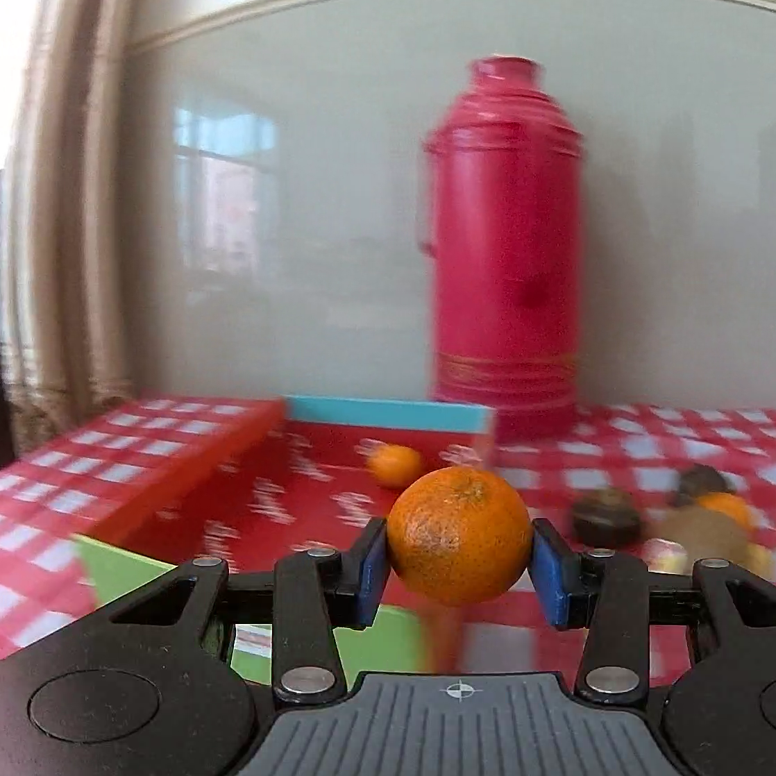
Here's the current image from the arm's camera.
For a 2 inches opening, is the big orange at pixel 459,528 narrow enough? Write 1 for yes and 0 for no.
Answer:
1
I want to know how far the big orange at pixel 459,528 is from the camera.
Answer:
4.8 inches
